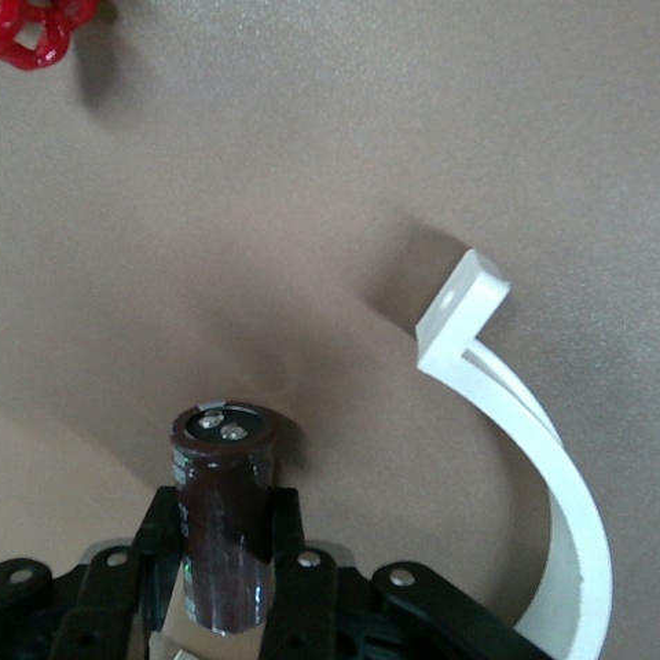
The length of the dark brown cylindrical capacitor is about 66 millimetres.
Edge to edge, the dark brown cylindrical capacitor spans 24 millimetres.
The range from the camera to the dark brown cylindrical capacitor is 138 millimetres.
